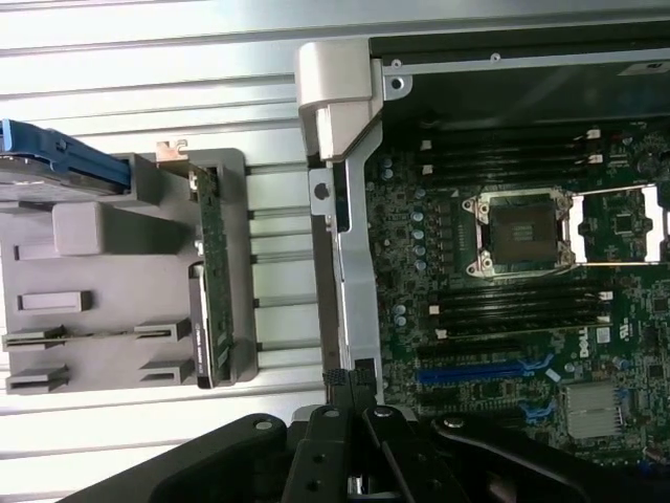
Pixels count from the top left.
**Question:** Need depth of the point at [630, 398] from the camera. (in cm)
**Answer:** 36 centimetres or so.

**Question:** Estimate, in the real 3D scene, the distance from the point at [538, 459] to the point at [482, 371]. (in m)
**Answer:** Approximately 0.29 metres.

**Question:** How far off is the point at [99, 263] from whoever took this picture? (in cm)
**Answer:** About 36 centimetres from the camera.

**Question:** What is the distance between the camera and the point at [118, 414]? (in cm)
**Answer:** The point at [118, 414] sits about 37 centimetres away.

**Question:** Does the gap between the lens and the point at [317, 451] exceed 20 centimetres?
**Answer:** No

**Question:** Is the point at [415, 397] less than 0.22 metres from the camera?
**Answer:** No

